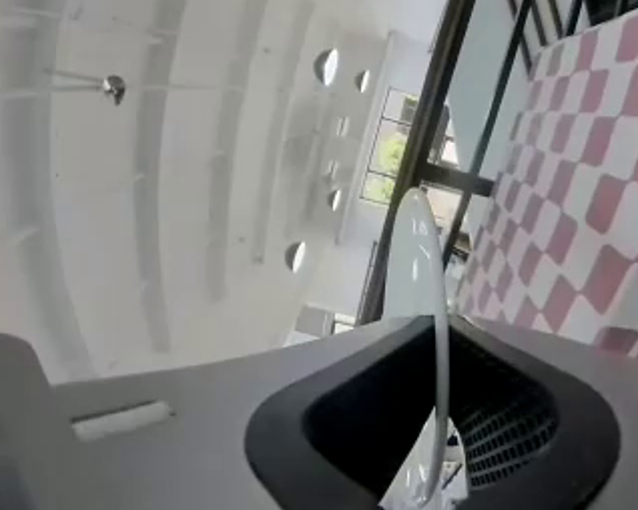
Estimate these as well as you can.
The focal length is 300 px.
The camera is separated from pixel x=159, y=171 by 359.7 cm.
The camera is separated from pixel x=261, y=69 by 424.7 cm.
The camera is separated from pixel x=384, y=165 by 626.2 cm.
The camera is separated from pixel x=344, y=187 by 665.8 cm.
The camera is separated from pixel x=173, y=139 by 358.7 cm.
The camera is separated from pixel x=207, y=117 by 393.2 cm.
